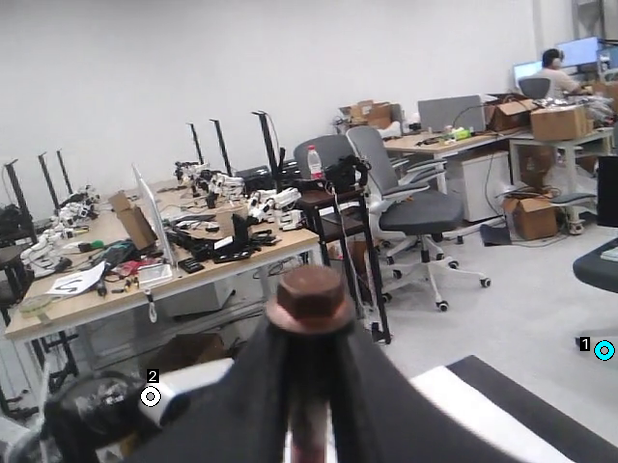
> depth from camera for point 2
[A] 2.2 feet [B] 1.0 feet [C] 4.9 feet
B
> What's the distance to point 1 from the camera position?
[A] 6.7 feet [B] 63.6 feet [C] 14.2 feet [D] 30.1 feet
A
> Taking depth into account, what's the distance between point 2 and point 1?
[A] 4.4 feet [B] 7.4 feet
B
